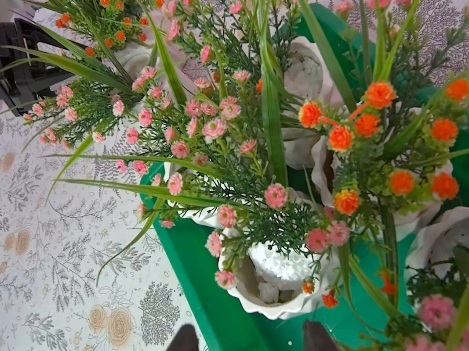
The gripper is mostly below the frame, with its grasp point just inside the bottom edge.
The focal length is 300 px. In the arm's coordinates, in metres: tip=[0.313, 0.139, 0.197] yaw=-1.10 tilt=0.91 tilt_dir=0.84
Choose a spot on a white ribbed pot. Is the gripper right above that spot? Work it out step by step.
White ribbed pot: at (296, 303)
Going straight down, the gripper lands at: (342, 314)
Error right in the picture ≈ -0.016 m
Error up in the picture ≈ 0.009 m
Picture right, in the arm's axes = (cos(yaw), sin(yaw)) = (cos(-1.10), sin(-1.10)) = (0.454, -0.891)
Picture up, in the arm's axes = (-sin(yaw), cos(yaw)) = (0.891, 0.454)
Move = error right × picture right + error up × picture up = -0.016 × (0.454, -0.891) + 0.009 × (0.891, 0.454) = (0.001, 0.018) m
Target = tip + move = (0.313, 0.139) + (0.001, 0.018) = (0.314, 0.157) m
Length of the move = √(0.001² + 0.018²) = 0.018 m
Lined up (within 0.02 m)? 0.018 < 0.02, so yes
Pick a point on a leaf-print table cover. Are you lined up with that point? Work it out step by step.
Leaf-print table cover: at (44, 347)
Going straight down, the gripper lands at: (342, 314)
Error right in the picture ≈ -0.401 m
Error up in the picture ≈ -0.052 m
Picture right, in the arm's axes = (cos(yaw), sin(yaw)) = (cos(-1.10), sin(-1.10)) = (0.454, -0.891)
Picture up, in the arm's axes = (-sin(yaw), cos(yaw)) = (0.891, 0.454)
Move = error right × picture right + error up × picture up = -0.401 × (0.454, -0.891) + (-0.052) × (0.891, 0.454) = (-0.228, 0.334) m
Target = tip + move = (0.313, 0.139) + (-0.228, 0.334) = (0.085, 0.473) m
Length of the move = √((-0.228)² + 0.334²) = 0.404 m
Lined up (within 0.02 m)? 0.404 ≥ 0.02, so no
